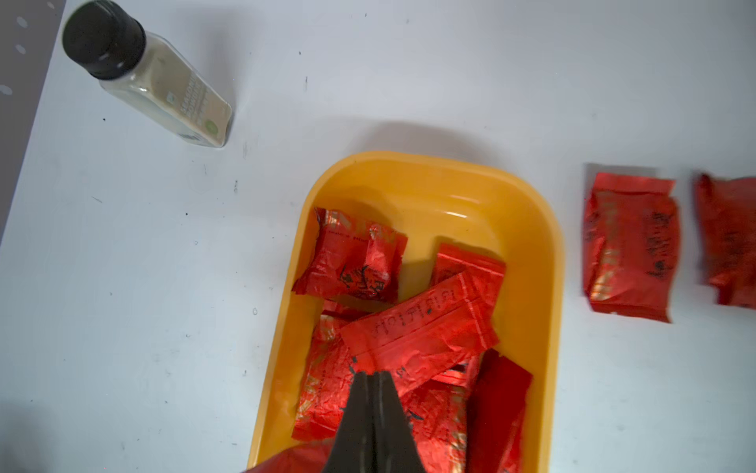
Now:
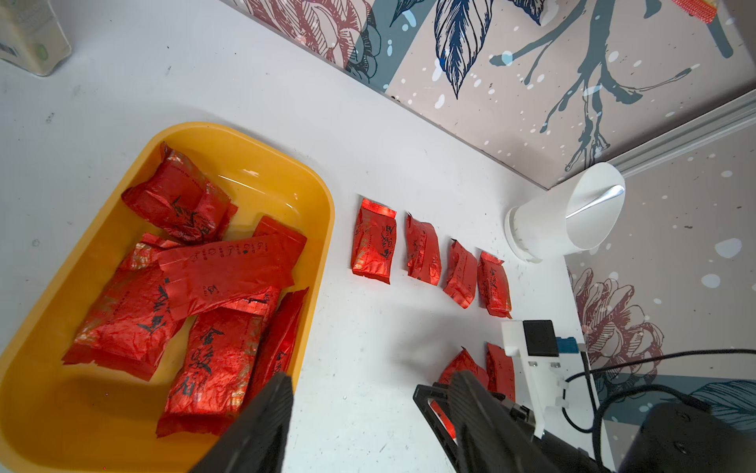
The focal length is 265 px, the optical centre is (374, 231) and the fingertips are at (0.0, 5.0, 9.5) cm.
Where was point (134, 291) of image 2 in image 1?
[329, 371]
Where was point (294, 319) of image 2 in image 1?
[517, 426]
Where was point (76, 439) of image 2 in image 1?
out of view
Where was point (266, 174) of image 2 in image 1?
[436, 185]
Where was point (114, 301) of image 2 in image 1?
[315, 381]
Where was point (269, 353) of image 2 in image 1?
[488, 461]
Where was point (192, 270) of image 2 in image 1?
[376, 349]
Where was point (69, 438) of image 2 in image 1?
out of view
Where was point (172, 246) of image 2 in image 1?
[351, 315]
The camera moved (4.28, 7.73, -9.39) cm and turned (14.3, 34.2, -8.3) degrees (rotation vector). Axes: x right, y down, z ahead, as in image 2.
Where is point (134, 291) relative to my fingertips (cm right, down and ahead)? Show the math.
Same point in image 1: (329, 371)
Lens distortion: small
Corrected for the turn = (329, 371) rotated by (-14.3, -34.2, 8.3) degrees = (24, 543)
Shift in y = 543 − 291 = 252 px
Pixels from centre = 543 − 231 = 312 px
Depth = (focal length × move down − pixels from centre × move ahead) ÷ shift = (265 × 7.73 − 312 × (-9.39)) ÷ 252 = (2048.45 − (-2929.68)) ÷ 252 = 4978.13 ÷ 252 = 19.8 cm
Right of the camera ≈ -17.9 cm
Down from the camera ≈ 4.2 cm
From the fingertips = (right, down, depth) − fingertips = (-17.9, 4.2, 19.8) − (0.0, 5.0, 9.5) = (-17.9, -0.8, 10.3) cm
Would closing now pinch that exact spot? no
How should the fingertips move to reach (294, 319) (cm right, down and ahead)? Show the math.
Same point in image 1: (517, 426)
Lens distortion: small
Corrected for the turn = (517, 426) rotated by (-14.3, -34.2, 8.3) degrees = (321, 532)
Shift in y = 532 − 319 = 213 px
Pixels from centre = 532 − 231 = 301 px
Depth = (focal length × move down − pixels from centre × move ahead) ÷ shift = (265 × 7.73 − 301 × (-9.39)) ÷ 213 = (2048.45 − (-2826.39)) ÷ 213 = 4874.84 ÷ 213 = 22.9 cm
Right of the camera ≈ -6.9 cm
Down from the camera ≈ 7.1 cm
From the fingertips = (right, down, depth) − fingertips = (-6.9, 7.1, 22.9) − (0.0, 5.0, 9.5) = (-6.9, 2.1, 13.4) cm
Would closing now pinch that exact spot? no
